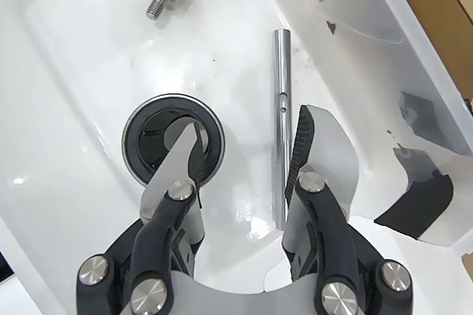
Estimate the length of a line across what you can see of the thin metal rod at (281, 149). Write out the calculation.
Real span ≈ 15.9 cm
Opposite edges: (281, 229), (283, 28)
Span in the image = √((283 − 281)² + (229 − 28)²) = 201 px
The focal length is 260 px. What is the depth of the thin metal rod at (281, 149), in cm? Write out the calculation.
Distance = focal length × real span / span in the image = 260 × 15.9 / 201 = 20.6 cm
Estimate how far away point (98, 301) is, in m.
0.07
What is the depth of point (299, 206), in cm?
8.7
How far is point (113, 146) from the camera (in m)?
0.20
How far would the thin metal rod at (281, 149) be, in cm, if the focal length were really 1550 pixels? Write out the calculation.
Distance = focal length × real span / span in the image = 1550 × 15.9 / 201 = 122.6 cm
